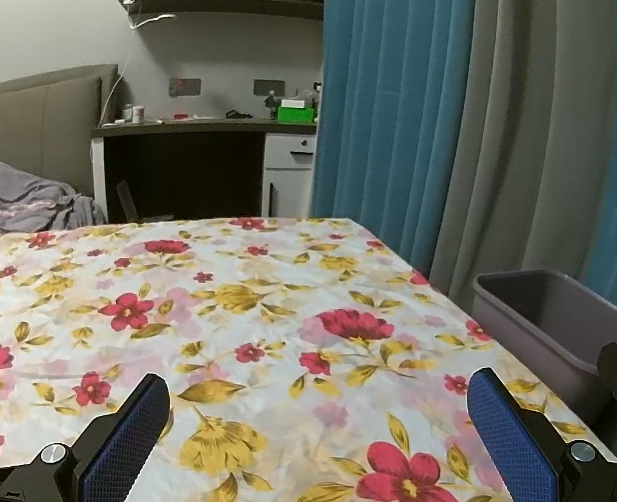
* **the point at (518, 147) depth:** 552 millimetres
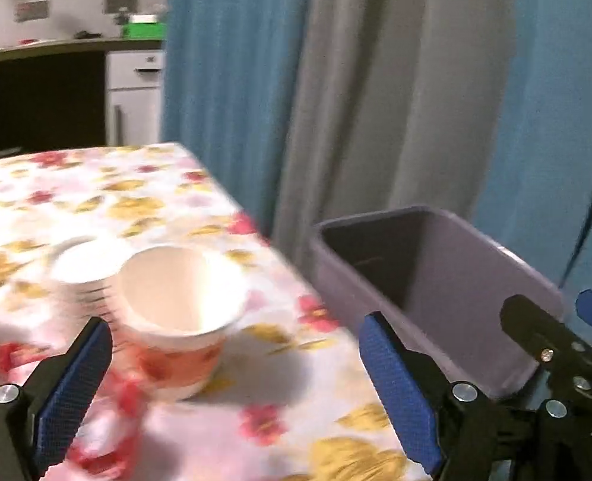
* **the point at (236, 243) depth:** 367 millimetres
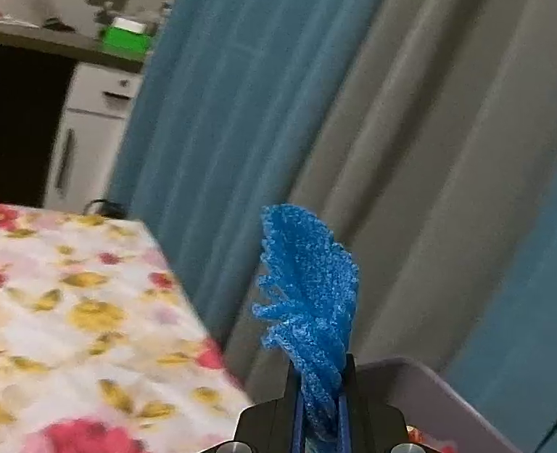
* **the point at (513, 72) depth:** 413 millimetres
